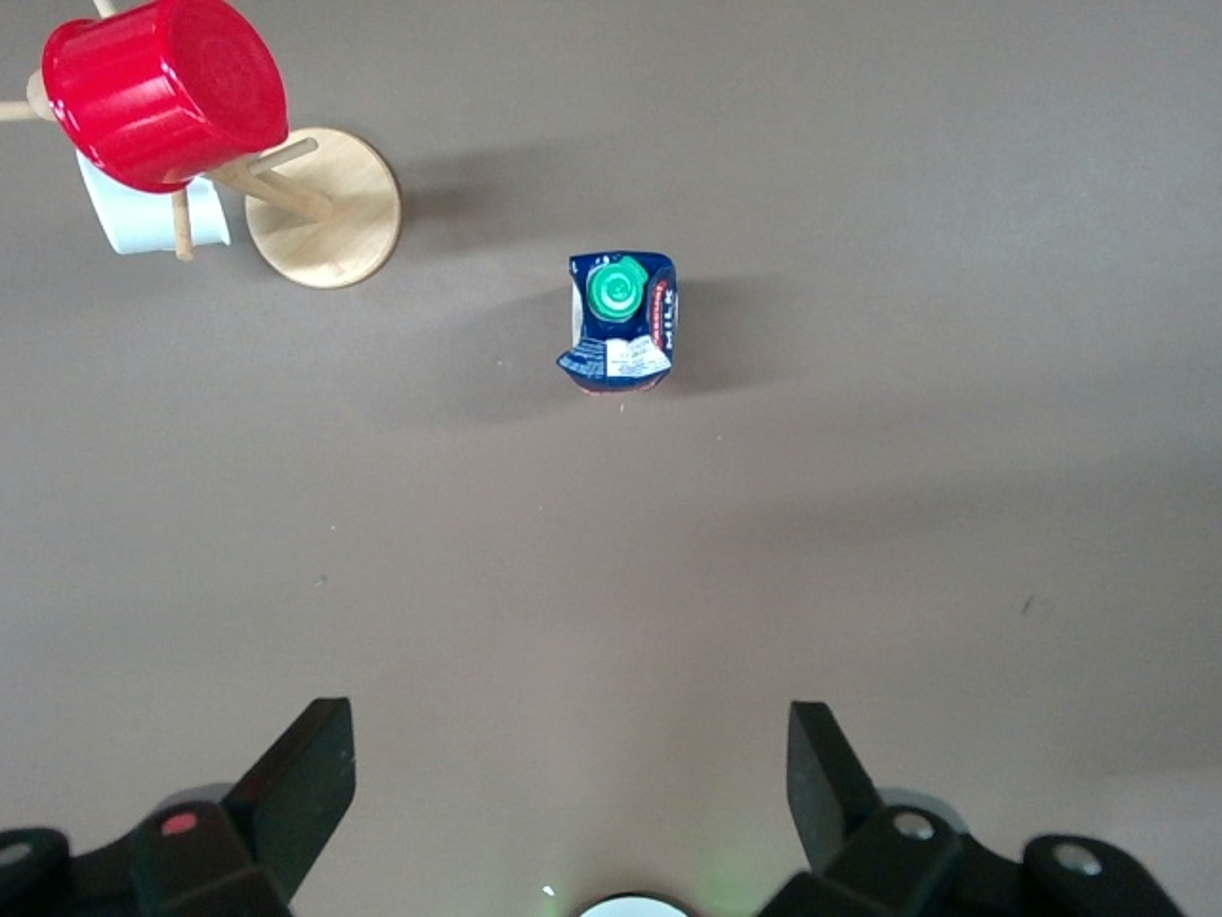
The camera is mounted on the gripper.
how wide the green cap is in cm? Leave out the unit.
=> 3.7
